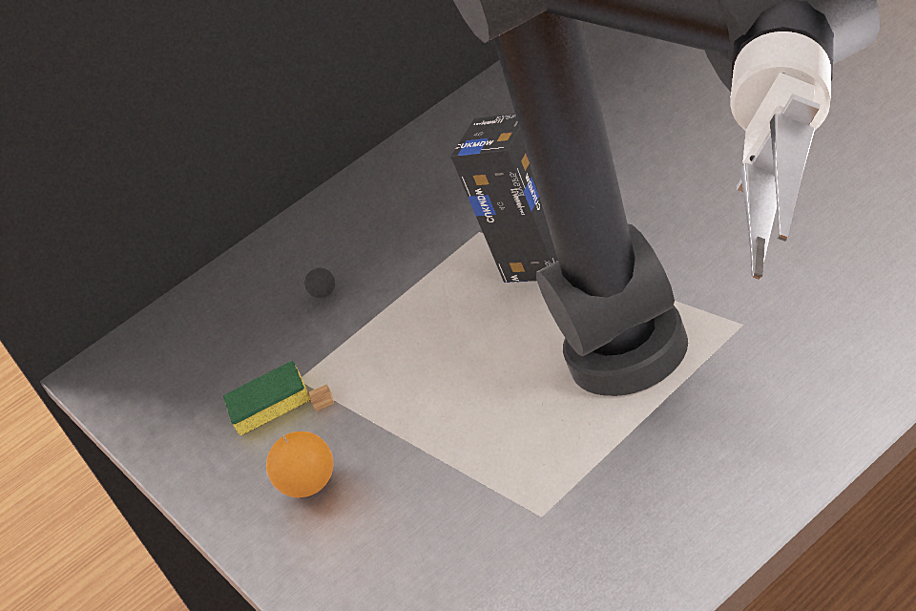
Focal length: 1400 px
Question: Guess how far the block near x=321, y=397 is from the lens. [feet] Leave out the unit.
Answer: 5.2

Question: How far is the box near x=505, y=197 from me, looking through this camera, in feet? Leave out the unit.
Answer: 5.2

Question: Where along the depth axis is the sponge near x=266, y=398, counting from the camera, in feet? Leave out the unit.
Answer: 5.3

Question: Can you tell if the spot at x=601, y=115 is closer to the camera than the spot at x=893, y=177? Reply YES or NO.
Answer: YES

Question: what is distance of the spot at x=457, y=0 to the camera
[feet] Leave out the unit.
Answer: 3.7

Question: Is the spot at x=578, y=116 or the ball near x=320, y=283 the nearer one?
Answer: spot at x=578, y=116

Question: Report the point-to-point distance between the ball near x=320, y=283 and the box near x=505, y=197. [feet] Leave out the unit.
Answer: 1.0

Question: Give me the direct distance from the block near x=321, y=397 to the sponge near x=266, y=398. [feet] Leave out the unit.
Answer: 0.2

